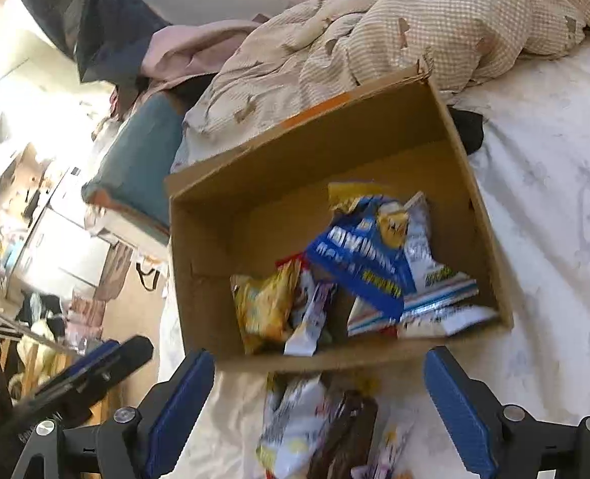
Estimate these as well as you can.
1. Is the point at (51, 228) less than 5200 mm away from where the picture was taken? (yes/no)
yes
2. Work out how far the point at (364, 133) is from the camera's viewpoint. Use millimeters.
259 mm
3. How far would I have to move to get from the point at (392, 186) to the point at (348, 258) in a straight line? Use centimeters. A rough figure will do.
14 cm
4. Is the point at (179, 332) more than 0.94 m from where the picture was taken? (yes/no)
no
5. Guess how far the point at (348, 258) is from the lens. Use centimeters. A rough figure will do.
19 cm
